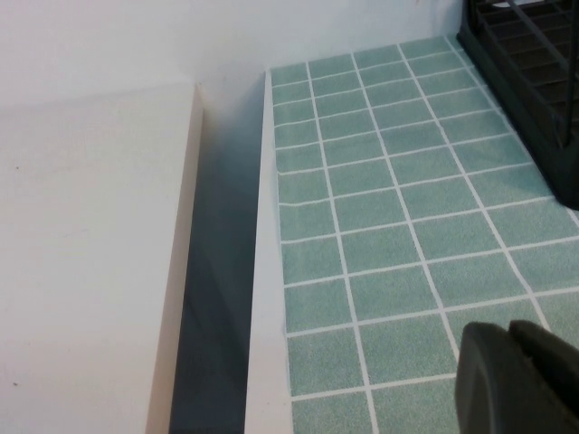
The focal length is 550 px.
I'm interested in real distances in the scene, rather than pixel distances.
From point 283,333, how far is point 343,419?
0.235 ft

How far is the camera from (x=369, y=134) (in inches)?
20.02

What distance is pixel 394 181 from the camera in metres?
0.452

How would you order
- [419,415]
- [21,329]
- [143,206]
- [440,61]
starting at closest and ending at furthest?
1. [419,415]
2. [21,329]
3. [143,206]
4. [440,61]

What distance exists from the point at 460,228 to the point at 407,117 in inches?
6.14

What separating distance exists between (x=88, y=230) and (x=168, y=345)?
138 mm

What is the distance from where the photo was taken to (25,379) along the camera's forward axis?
34.8 cm

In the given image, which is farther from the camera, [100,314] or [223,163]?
[223,163]

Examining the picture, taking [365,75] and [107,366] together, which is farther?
[365,75]

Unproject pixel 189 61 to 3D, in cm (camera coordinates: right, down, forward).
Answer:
(-11.2, -17.7, 60.9)

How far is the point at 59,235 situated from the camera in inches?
17.83

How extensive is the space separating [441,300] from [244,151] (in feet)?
1.287

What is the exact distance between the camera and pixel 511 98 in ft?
1.577

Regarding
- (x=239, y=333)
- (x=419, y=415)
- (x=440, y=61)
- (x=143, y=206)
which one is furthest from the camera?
(x=239, y=333)

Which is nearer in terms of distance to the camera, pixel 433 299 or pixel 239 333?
pixel 433 299

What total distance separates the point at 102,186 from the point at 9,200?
86 mm

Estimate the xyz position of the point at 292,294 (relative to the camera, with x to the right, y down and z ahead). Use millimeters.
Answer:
(1, 50, 380)

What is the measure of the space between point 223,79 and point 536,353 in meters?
0.573

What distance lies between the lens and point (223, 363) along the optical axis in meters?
0.924

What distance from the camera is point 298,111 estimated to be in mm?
555

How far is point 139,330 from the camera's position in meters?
0.366

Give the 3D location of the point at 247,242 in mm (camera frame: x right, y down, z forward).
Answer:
(-63, 29, 781)

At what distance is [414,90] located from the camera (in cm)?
55.3
